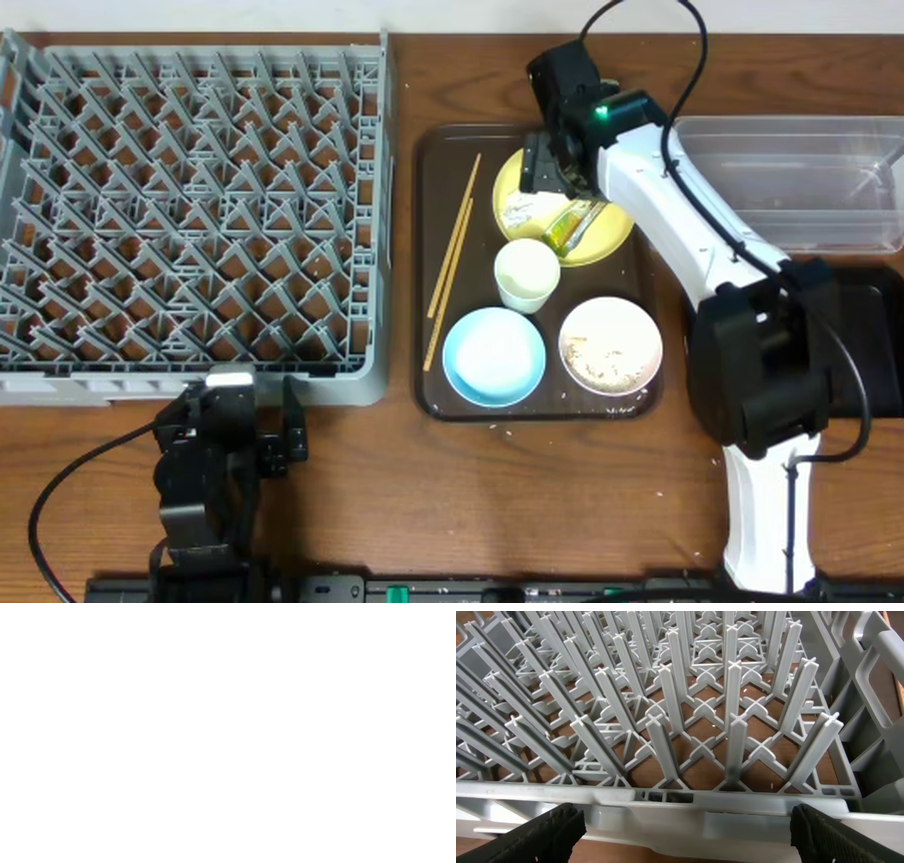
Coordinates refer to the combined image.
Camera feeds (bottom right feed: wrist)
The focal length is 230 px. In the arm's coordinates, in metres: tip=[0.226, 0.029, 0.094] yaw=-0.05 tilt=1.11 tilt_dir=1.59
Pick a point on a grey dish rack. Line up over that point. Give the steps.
Grey dish rack: at (687, 730)
Spot straight below the gripper: (685, 834)
Error right in the picture ~ -0.005 m
Error up in the picture ~ 0.125 m
Picture right, in the arm's axes = (cos(yaw), sin(yaw)) = (cos(-0.05), sin(-0.05)) = (0.999, -0.050)
Picture up, in the arm's axes = (-sin(yaw), cos(yaw)) = (0.050, 0.999)
Move = error right * picture right + error up * picture up = -0.005 * (0.999, -0.050) + 0.125 * (0.050, 0.999) = (0.001, 0.125) m
New position = tip + move = (0.226, 0.029) + (0.001, 0.125) = (0.227, 0.154) m
Length of the move = sqrt(0.001**2 + 0.125**2) = 0.125 m
Lined up already (within 0.02 m)? 0.125 >= 0.02, so no
